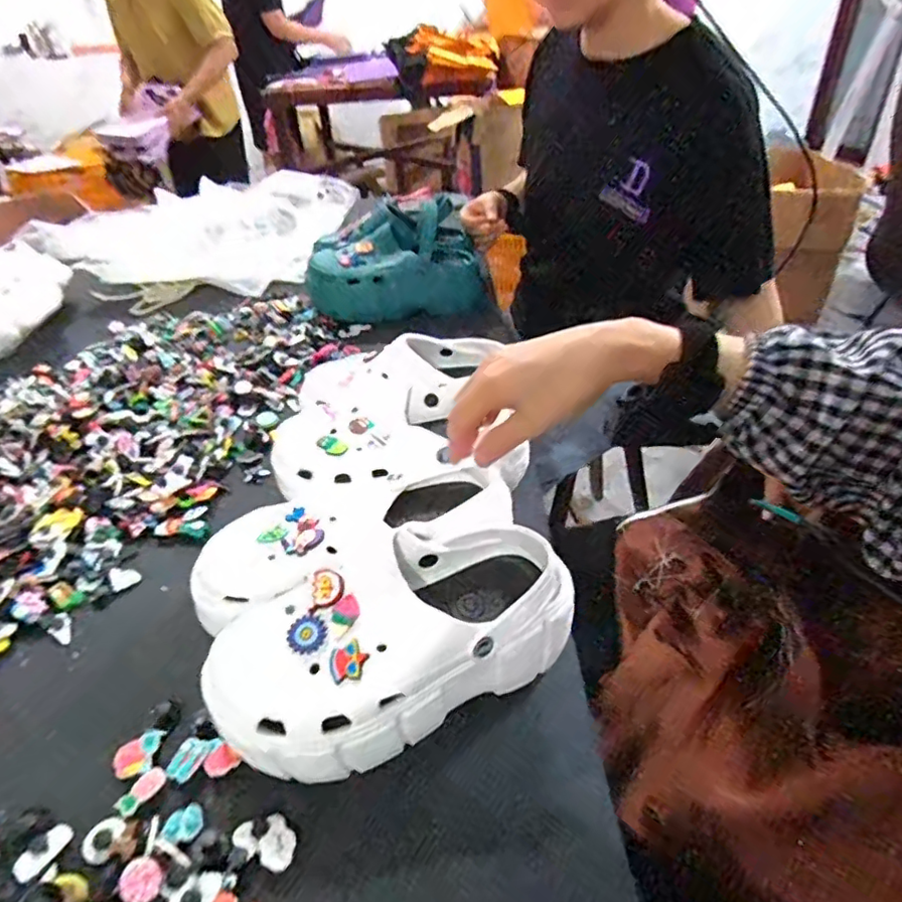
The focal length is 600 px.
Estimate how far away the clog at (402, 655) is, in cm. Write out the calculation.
Edges: (219, 733), (554, 550)
Actual size ≈ 26.8 cm
Apparent size = sqrt((554 - 219)^2 + (733 - 550)^2) = 382 px
Distance from the camera = focal length * actual size / apparent size = 600 * 26.8 / 382 = 42.1 cm
